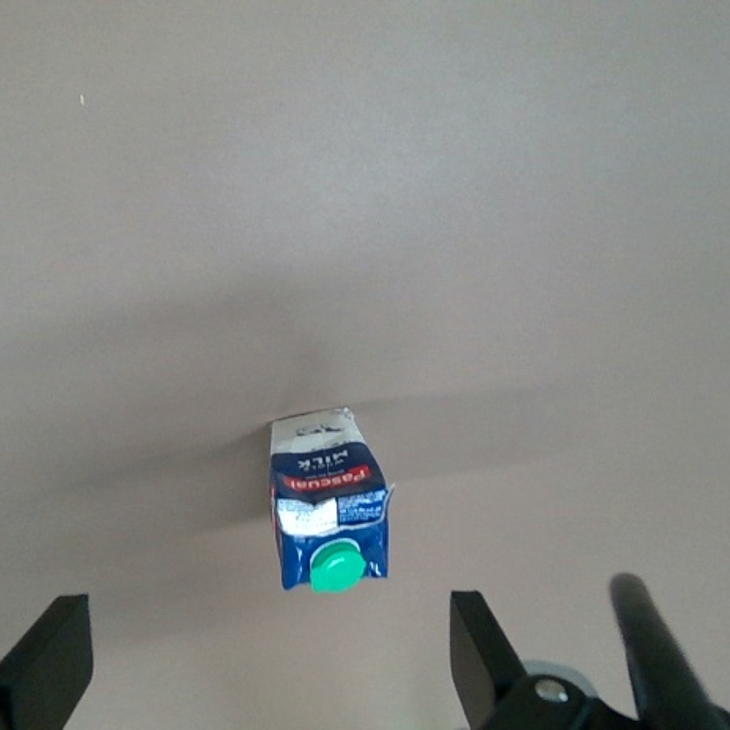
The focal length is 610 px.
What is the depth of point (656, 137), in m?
0.50
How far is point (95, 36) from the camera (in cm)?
47.0
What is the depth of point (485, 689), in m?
0.12
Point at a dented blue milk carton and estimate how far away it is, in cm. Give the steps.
Location: (329, 486)
Edges: (271, 499), (387, 499)
Apparent size = 387 - 271 = 116 px
Real size ≈ 7.0 cm
Distance = focal length · real size / apparent size = 610 · 7.0 / 116 = 36.8 cm
